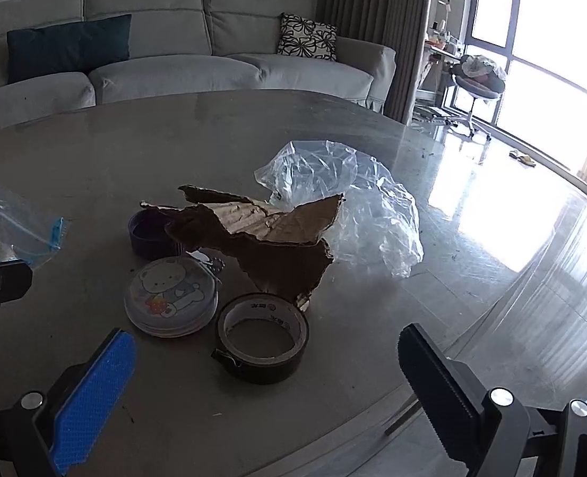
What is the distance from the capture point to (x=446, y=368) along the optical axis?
79mm

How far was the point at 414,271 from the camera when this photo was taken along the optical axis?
9.53 inches

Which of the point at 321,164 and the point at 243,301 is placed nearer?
the point at 243,301

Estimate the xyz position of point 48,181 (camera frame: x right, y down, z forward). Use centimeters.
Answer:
(-26.5, -6.4, 27.7)

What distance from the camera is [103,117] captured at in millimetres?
465

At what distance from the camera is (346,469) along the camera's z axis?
444 millimetres

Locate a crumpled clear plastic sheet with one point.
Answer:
(352, 206)

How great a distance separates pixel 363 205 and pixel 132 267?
0.525 ft

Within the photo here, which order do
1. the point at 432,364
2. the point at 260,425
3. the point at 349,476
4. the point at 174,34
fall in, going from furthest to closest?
1. the point at 174,34
2. the point at 349,476
3. the point at 260,425
4. the point at 432,364

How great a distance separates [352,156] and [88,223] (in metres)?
0.216

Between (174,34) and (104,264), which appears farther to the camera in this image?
(174,34)

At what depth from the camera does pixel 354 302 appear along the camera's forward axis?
20.6cm

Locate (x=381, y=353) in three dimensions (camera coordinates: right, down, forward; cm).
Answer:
(5.2, 6.6, 17.6)

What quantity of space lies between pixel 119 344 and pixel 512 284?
30.2 cm

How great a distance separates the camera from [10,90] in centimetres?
80.1

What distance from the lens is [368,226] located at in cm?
21.0

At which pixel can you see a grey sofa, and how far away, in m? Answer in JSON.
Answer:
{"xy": [161, 62], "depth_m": 1.171}

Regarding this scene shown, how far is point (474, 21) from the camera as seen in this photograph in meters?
2.734

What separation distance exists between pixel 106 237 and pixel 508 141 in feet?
12.608
